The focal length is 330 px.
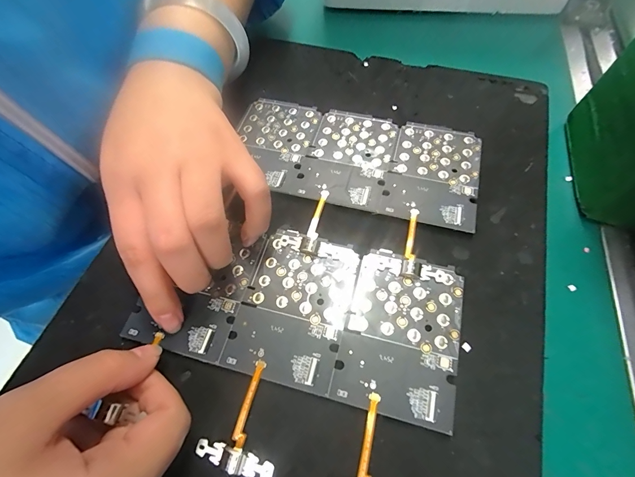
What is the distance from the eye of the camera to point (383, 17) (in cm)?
32.8

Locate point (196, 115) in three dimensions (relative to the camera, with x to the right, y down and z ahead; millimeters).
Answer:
(-63, -65, 172)

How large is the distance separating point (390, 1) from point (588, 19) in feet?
0.592

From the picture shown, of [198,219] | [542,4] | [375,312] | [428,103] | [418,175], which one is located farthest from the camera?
[542,4]

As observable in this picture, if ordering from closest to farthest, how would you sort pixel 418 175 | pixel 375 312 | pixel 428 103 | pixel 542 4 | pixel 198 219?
pixel 198 219 → pixel 375 312 → pixel 418 175 → pixel 428 103 → pixel 542 4

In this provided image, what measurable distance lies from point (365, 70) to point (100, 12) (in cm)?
18.5

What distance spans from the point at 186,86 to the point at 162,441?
17.4cm

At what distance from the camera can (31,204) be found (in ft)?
0.573

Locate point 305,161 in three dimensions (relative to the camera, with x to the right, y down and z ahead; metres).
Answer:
(-0.008, -0.052, 0.221)

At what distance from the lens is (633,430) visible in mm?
150

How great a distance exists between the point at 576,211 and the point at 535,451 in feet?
0.468

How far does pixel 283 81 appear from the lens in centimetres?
26.3

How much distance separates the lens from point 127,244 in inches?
5.88

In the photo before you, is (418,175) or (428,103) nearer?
(418,175)

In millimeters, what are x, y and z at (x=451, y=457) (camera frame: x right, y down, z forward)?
(58, 95, 142)

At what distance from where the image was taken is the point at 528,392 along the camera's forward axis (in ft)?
0.499

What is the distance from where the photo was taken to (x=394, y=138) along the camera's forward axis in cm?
22.7

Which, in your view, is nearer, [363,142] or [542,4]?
[363,142]

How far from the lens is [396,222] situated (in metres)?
0.197

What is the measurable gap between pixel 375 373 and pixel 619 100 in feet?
0.701

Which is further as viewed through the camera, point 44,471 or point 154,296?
point 154,296

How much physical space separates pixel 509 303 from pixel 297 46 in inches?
10.33

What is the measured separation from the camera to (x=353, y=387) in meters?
0.153
